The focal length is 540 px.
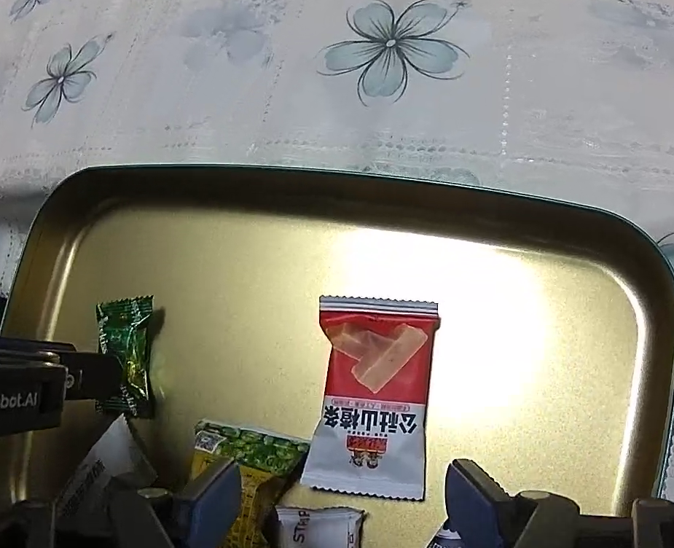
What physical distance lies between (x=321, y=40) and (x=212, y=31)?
8.2 cm

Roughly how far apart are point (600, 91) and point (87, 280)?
28.9cm

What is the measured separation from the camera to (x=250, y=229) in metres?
0.260

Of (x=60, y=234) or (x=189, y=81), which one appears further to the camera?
(x=189, y=81)

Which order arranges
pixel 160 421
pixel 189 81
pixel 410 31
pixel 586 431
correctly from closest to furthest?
1. pixel 586 431
2. pixel 160 421
3. pixel 410 31
4. pixel 189 81

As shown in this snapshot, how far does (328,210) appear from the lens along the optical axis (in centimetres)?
24.7

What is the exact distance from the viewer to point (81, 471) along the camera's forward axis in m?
0.227

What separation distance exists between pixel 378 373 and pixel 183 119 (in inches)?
7.66

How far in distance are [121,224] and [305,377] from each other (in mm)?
140

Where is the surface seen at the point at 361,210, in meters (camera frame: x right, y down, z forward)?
(0.011, -0.028, 0.241)

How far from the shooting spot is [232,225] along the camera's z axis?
0.264 meters

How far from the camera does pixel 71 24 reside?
15.22 inches

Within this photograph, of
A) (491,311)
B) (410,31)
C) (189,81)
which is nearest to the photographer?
(491,311)

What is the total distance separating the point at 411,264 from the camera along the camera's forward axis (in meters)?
0.232

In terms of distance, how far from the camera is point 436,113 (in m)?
0.259

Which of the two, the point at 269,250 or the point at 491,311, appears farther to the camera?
the point at 269,250

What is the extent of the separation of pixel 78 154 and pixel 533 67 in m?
0.279

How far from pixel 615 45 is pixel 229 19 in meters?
0.235

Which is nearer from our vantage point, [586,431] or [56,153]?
[586,431]

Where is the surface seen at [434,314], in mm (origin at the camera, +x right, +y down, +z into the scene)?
(39, 16, 215)

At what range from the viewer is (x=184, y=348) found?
0.824ft

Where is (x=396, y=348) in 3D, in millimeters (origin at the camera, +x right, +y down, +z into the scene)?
(24, 29, 212)

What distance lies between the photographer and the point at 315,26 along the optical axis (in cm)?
30.2
